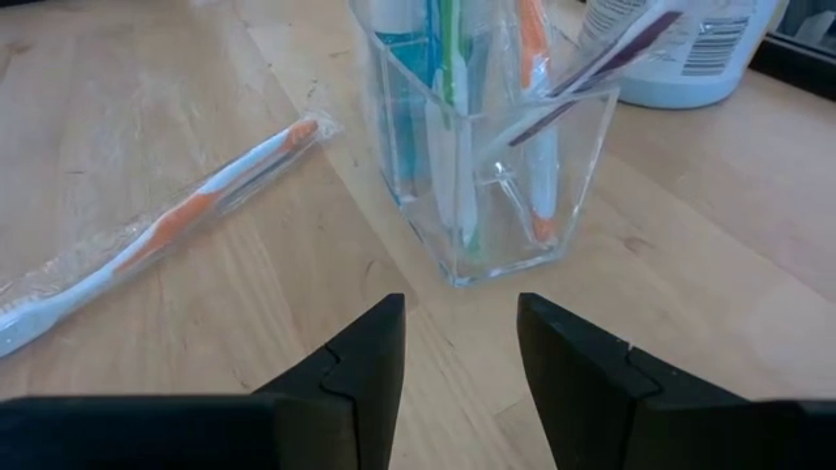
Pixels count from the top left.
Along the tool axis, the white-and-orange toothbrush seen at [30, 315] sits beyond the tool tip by 4.4cm.
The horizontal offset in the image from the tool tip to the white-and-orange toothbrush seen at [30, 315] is 16.0cm to the left.
